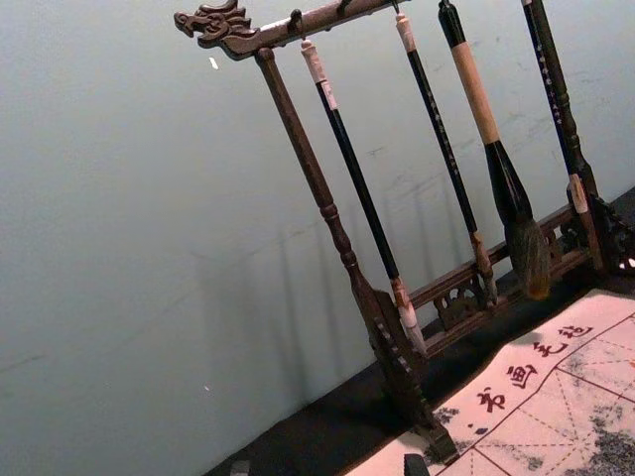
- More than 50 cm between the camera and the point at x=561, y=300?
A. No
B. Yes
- A. No
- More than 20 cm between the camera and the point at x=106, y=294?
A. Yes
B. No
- A. Yes
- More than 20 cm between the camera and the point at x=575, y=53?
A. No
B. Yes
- B. Yes
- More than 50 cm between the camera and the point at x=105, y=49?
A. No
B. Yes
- A. No
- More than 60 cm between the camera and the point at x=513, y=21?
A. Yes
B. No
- B. No
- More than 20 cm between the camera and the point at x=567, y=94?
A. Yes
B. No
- A. Yes
